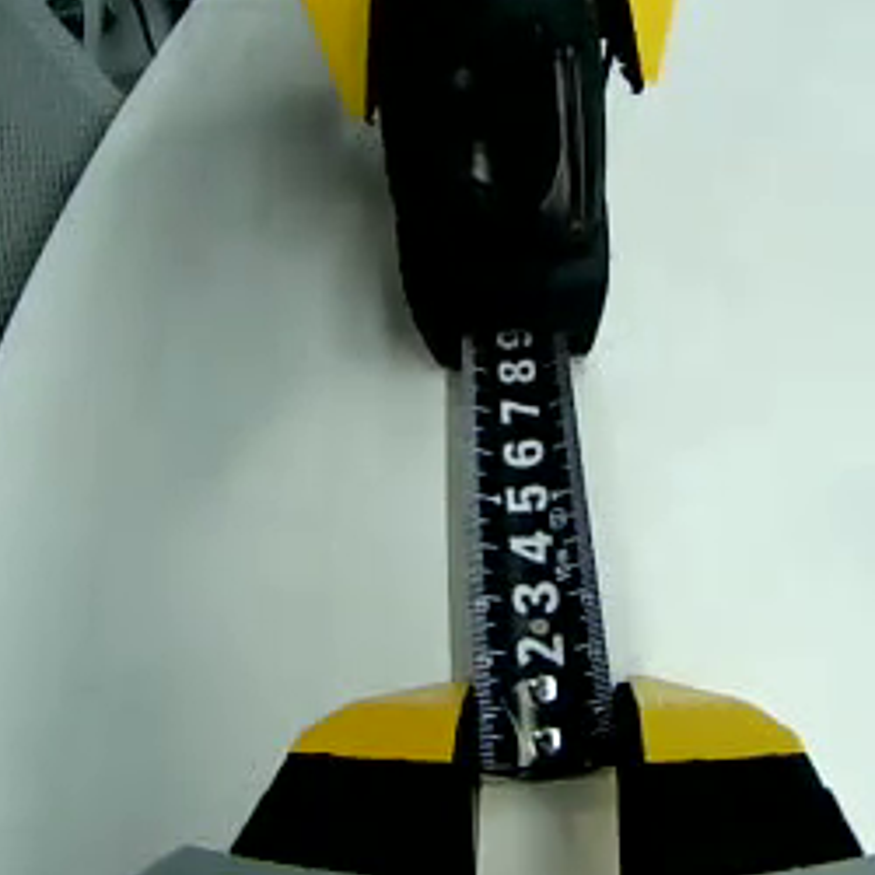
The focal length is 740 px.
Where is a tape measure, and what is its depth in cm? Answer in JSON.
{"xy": [533, 572], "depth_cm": 13.2}
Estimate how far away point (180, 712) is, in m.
0.12
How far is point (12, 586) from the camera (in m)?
0.14
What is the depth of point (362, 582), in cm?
14.0
